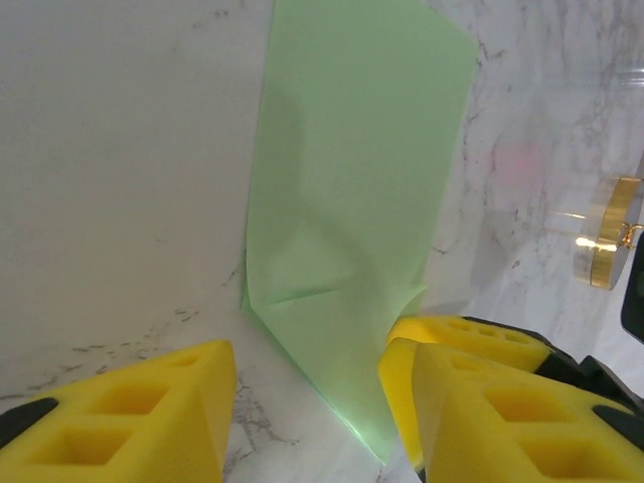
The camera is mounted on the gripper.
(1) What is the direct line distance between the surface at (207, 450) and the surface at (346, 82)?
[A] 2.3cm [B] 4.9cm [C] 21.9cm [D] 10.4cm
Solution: D
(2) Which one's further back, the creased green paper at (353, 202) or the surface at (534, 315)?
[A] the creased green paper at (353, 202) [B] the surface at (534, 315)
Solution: B
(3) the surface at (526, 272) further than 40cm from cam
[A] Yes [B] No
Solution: B
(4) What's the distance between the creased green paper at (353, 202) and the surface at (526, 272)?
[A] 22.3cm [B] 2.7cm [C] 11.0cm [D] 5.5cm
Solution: A
